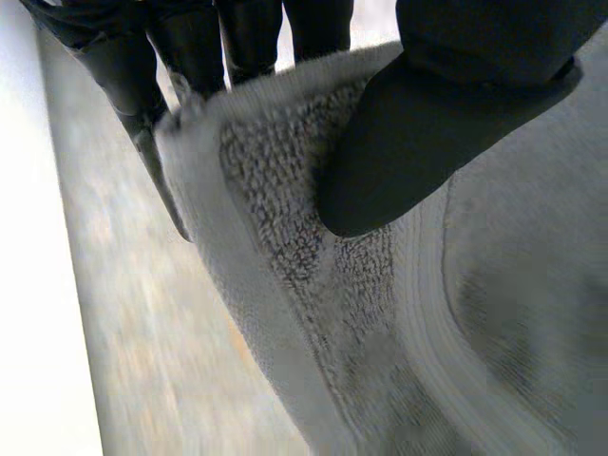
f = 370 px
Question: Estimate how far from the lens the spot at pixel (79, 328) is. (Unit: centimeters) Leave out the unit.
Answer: 62.5

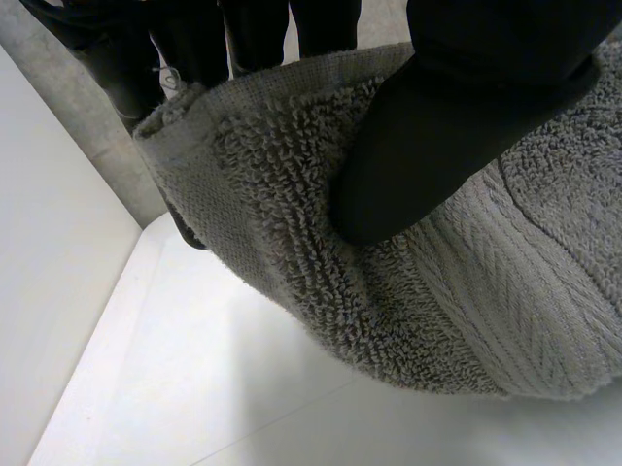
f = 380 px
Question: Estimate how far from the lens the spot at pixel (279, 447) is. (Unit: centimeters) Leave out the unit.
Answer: 18.9

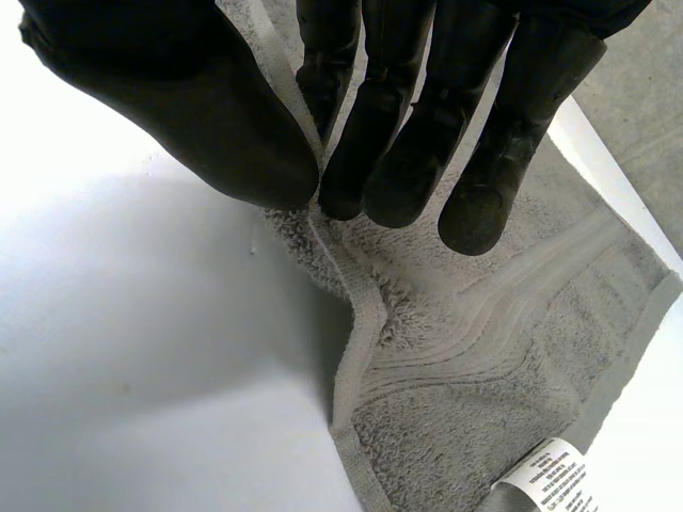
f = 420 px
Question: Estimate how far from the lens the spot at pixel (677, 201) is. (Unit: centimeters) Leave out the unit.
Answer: 55.1

